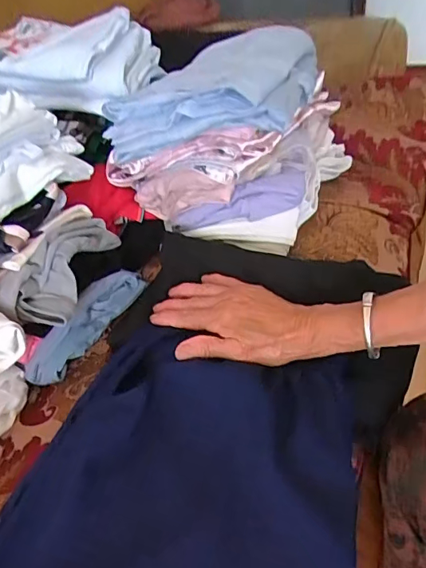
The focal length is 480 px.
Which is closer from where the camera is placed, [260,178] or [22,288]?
[22,288]

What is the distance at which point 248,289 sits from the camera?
1.469 ft

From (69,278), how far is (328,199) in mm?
372

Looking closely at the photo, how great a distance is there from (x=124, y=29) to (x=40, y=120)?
0.752ft

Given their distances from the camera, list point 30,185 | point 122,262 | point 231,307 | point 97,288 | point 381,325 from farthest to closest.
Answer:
point 122,262
point 97,288
point 30,185
point 231,307
point 381,325

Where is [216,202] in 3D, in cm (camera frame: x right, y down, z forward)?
(0.4, -9.5, 57.0)

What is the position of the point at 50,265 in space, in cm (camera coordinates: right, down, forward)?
(-16.0, -1.8, 47.2)

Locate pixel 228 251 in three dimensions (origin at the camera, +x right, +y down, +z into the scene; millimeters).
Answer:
(17, -35, 531)

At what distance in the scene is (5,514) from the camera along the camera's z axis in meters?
0.33

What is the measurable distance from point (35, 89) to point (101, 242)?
30.0 centimetres

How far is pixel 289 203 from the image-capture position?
552 mm

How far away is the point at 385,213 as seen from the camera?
2.179ft

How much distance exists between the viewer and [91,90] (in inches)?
25.52

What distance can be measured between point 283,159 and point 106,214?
22.7 cm

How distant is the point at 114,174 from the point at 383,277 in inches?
13.44

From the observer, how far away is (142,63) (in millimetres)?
692

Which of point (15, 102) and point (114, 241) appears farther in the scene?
point (114, 241)

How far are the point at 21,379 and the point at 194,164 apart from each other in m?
0.30

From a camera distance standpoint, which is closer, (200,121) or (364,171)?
(200,121)

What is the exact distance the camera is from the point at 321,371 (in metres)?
0.41

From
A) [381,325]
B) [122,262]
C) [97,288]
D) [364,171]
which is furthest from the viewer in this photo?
[364,171]

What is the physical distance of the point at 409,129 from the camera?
0.75 meters

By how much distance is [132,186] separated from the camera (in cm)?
62.3
